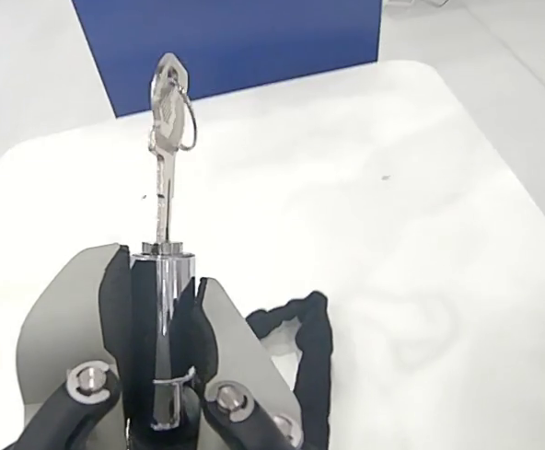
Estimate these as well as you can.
The camera sees pixel (x=63, y=272) at a depth of 0.10 m.
Straight-line distance, pixel (x=63, y=272) to pixel (x=492, y=139): 1.57 m.
Pixel (x=9, y=104) and pixel (x=492, y=139) differ in depth, and the closer of them is pixel (x=492, y=139).
In camera coordinates, pixel (x=375, y=183) has a depth of 0.47 m.
Judging by eye, pixel (x=272, y=175) is 0.50 m from the camera.
The estimated depth of pixel (x=542, y=125) from the camera is 1.51 m.
The distance from the camera to pixel (x=415, y=3) is 2.18 m.
